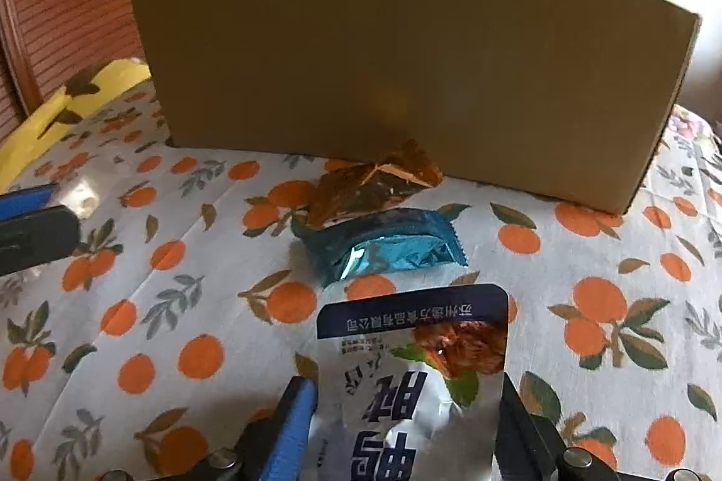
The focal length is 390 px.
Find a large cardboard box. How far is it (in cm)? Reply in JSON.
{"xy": [535, 75], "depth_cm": 14.6}
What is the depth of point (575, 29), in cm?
12.3
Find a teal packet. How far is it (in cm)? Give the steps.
Location: (399, 238)
Endpoints: (309, 254), (455, 233)
Apparent size = √((455 - 309)² + (254 - 233)²) = 148 px
Physical size ≈ 6.4 cm
Distance = focal length · physical size / apparent size = 390 · 6.4 / 148 = 16.9 cm
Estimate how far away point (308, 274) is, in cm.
16.4
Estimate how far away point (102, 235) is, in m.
0.182
